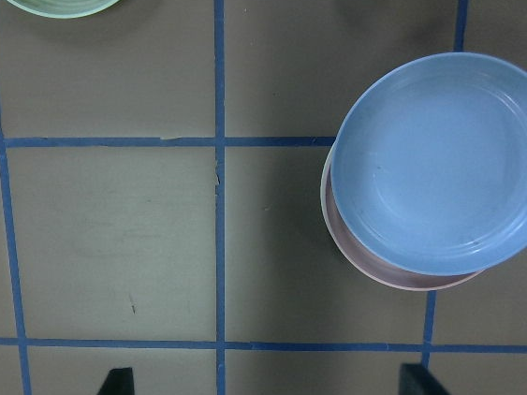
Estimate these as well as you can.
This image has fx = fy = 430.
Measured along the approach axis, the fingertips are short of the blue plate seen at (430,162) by 0.269m.
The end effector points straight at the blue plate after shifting 0.182m to the right and 0.085m up.
